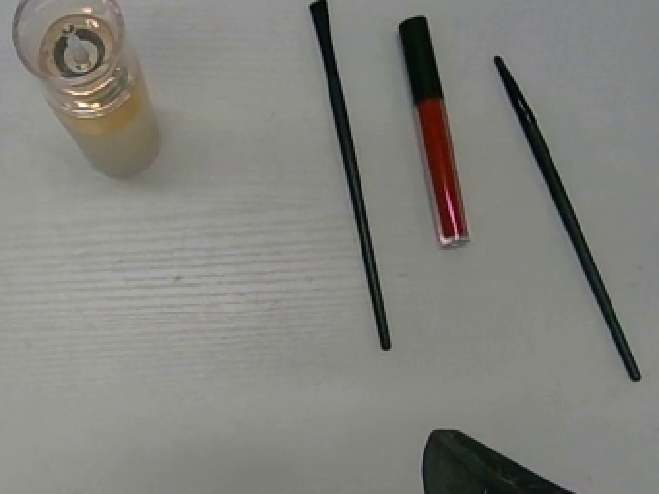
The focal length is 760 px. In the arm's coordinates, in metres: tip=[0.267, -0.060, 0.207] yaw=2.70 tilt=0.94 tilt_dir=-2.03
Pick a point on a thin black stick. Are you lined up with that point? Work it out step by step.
Thin black stick: pixel (320, 14)
Where the gripper would land if lowered straight down: (206, 417)
Gap right in the picture ≈ 0.052 m
Gap up in the picture ≈ 0.185 m
Picture right, in the arm's axes = (cos(yaw), sin(yaw)) = (cos(2.70), sin(2.70)) = (-0.904, 0.427)
Picture up, in the arm's axes = (-sin(yaw), cos(yaw)) = (-0.427, -0.904)
Move = gap right × picture right + gap up × picture up = 0.052 × (-0.904, 0.427) + 0.185 × (-0.427, -0.904) = (-0.126, -0.145) m
New position = tip + move = (0.267, -0.060) + (-0.126, -0.145) = (0.141, -0.205) m
Length of the move = √((-0.126)² + (-0.145)²) = 0.192 m
Lined up (within 0.02 m)? 0.192 ≥ 0.02, so no
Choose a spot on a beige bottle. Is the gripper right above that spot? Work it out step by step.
Beige bottle: pixel (70, 41)
Where the gripper would land if lowered straight down: (206, 417)
Gap right in the picture ≈ -0.043 m
Gap up in the picture ≈ 0.120 m
Picture right, in the arm's axes = (cos(yaw), sin(yaw)) = (cos(2.70), sin(2.70)) = (-0.904, 0.427)
Picture up, in the arm's axes = (-sin(yaw), cos(yaw)) = (-0.427, -0.904)
Move = gap right × picture right + gap up × picture up = -0.043 × (-0.904, 0.427) + 0.120 × (-0.427, -0.904) = (-0.012, -0.127) m
New position = tip + move = (0.267, -0.060) + (-0.012, -0.127) = (0.255, -0.187) m
Length of the move = √((-0.012)² + (-0.127)²) = 0.128 m
Lined up (within 0.02 m)? 0.128 ≥ 0.02, so no
